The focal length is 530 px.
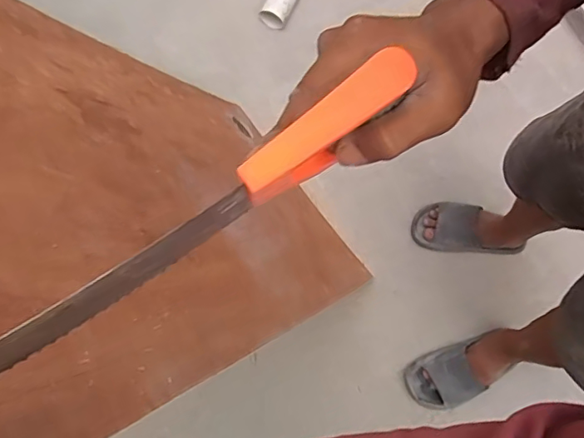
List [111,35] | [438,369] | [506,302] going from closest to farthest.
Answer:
[438,369]
[506,302]
[111,35]

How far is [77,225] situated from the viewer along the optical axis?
1.791 feet

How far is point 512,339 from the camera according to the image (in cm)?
116.3

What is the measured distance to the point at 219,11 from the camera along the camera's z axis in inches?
63.32

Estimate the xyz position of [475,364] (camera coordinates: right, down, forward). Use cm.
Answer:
(41.6, 32.6, 120.3)

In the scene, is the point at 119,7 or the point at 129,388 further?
the point at 119,7

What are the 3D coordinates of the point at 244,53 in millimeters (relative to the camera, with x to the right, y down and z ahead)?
(-144, -504, 1583)

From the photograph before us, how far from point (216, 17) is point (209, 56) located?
0.447ft

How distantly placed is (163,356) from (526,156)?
0.640 m

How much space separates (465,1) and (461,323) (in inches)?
48.07

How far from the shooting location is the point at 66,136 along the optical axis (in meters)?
0.633

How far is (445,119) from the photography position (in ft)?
0.918

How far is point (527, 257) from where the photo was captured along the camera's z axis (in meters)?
1.396

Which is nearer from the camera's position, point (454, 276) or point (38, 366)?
point (38, 366)

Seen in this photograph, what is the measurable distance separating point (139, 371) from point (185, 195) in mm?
410

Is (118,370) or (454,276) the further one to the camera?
(454,276)

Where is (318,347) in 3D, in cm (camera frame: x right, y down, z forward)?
(7.0, 33.2, 139.6)

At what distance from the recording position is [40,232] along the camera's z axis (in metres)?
0.489

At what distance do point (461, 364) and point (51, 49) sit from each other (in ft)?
3.549

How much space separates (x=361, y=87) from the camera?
24.8cm

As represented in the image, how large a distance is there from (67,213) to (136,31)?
3.863 ft

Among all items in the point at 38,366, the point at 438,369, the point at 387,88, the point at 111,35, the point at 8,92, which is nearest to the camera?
the point at 387,88

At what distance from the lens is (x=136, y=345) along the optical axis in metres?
0.489
